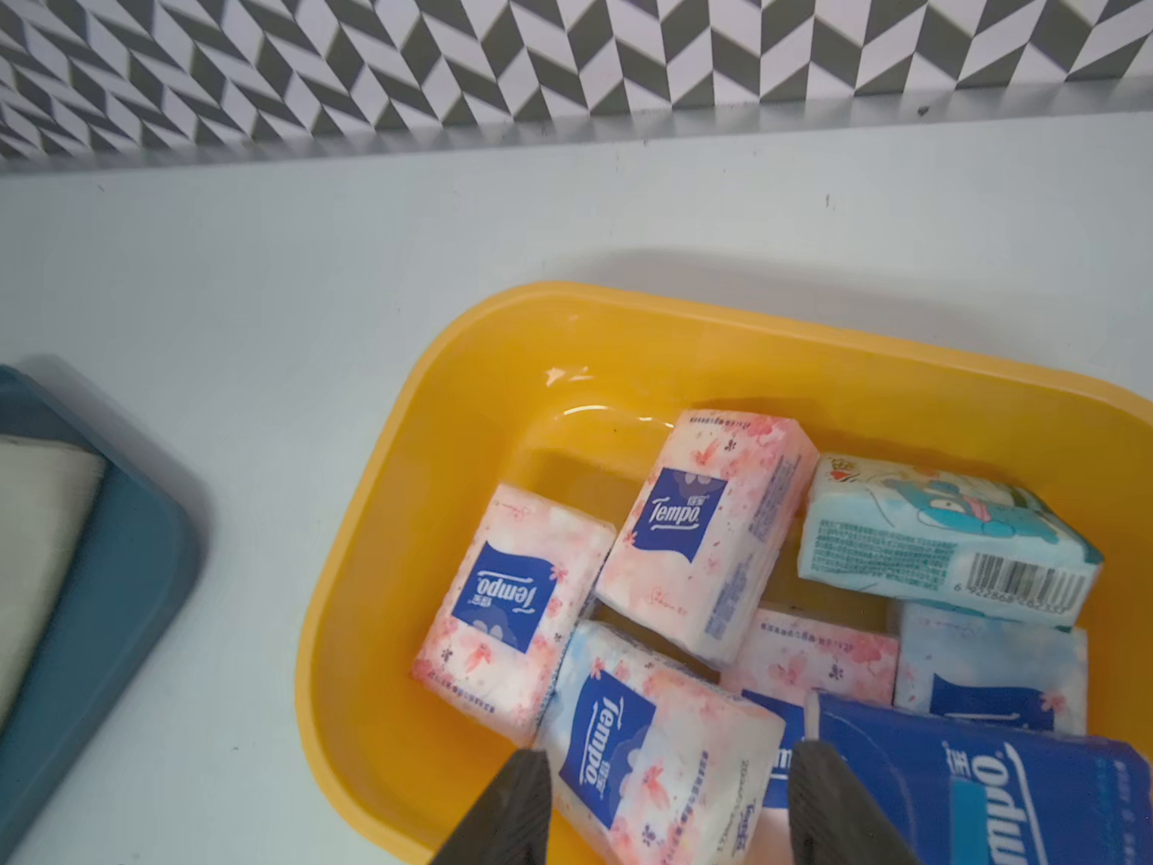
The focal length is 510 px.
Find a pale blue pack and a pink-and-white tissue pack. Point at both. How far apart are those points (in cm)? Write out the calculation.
Pale blue pack: at (988, 676), depth ≈ 14.1 cm
Pink-and-white tissue pack: at (652, 778), depth ≈ 13.6 cm
Difference in the image plane ≈ 9.7 cm
Depth difference = 14.1 − 13.6 = 0.5 cm
Total distance = √(difference in the image plane² + depth difference²) = √(9.7² + 0.5²) = 9.7 cm
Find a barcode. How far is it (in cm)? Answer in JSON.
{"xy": [1026, 581], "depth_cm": 13.7}
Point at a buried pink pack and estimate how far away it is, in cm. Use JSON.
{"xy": [808, 661], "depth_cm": 15.5}
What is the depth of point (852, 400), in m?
0.164
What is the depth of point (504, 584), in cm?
17.9
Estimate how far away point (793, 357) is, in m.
0.159
